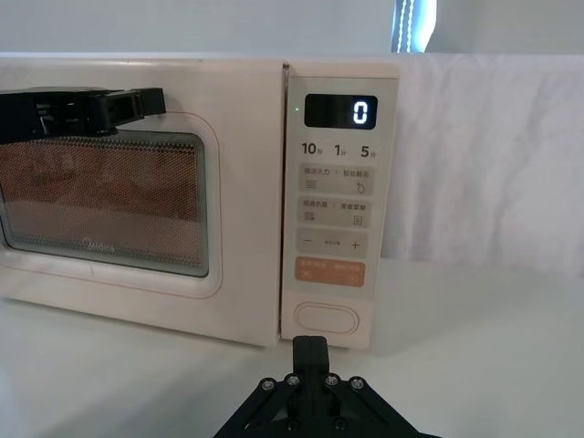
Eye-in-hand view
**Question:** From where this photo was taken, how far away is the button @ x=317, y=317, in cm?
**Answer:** 32cm

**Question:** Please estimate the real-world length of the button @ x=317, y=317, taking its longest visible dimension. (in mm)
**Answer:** 56mm

